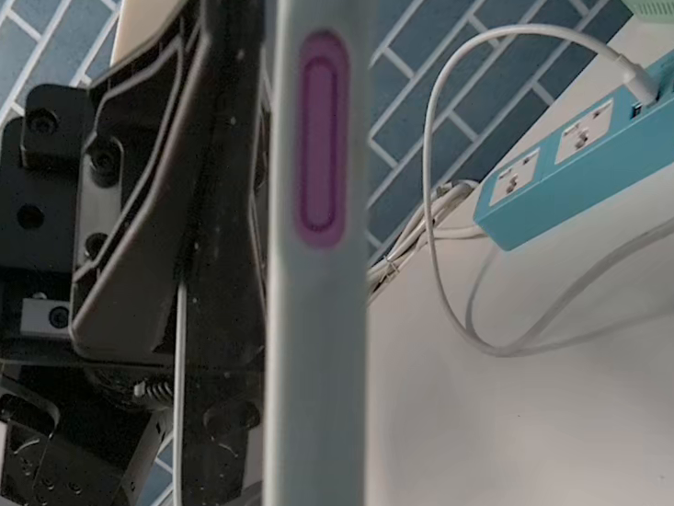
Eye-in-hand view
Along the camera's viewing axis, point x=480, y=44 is 23.8 in out.
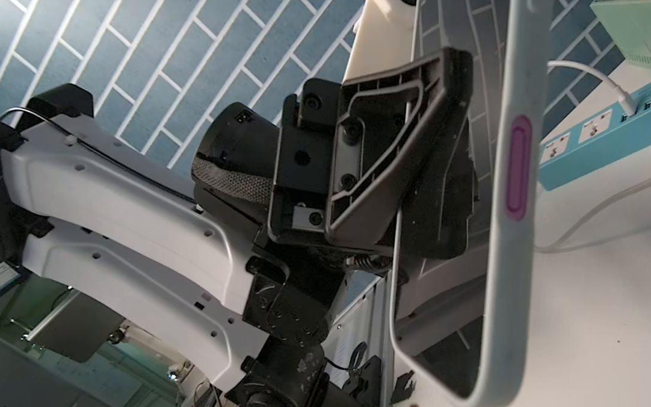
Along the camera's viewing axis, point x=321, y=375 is 16.7 in out.
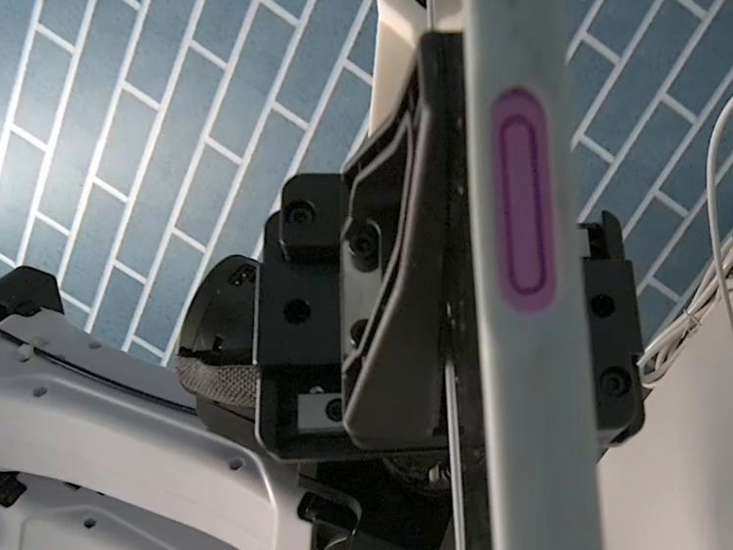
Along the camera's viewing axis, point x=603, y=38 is 21.7 in out.
